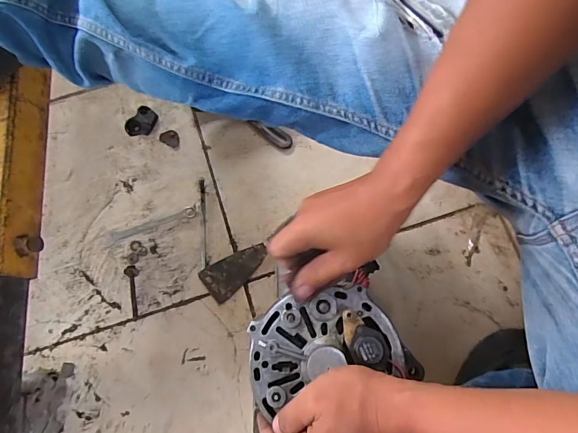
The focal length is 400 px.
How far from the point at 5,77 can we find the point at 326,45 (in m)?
0.404

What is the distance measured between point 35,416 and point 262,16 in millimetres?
550

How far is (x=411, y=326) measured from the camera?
58.5cm

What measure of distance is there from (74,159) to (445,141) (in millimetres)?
590

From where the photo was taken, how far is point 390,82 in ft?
1.135

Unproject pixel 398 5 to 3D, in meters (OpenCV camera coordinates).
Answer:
(0.091, -0.175, 0.329)

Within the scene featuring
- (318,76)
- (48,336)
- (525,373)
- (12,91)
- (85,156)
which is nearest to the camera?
(318,76)

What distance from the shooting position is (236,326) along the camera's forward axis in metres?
0.589

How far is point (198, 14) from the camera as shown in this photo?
41.8cm

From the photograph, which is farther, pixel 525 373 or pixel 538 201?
pixel 525 373

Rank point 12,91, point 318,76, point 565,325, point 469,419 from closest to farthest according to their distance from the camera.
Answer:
point 469,419 → point 565,325 → point 318,76 → point 12,91

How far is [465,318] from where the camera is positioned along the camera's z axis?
0.582 meters

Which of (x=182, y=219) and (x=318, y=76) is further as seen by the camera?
(x=182, y=219)

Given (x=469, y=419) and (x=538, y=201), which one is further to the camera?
(x=538, y=201)

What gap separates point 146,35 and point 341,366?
0.382 meters

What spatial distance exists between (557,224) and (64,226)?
25.50 inches

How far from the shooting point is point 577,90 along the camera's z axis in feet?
0.954

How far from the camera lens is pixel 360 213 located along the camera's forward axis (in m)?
0.306

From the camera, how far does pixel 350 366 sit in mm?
320

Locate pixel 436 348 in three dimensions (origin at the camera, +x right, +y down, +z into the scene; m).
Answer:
(0.214, 0.192, 0.577)

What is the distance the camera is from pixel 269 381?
346 millimetres

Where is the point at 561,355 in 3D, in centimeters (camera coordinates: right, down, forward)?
(20.0, 10.2, 29.1)

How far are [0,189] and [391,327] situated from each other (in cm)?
46.5
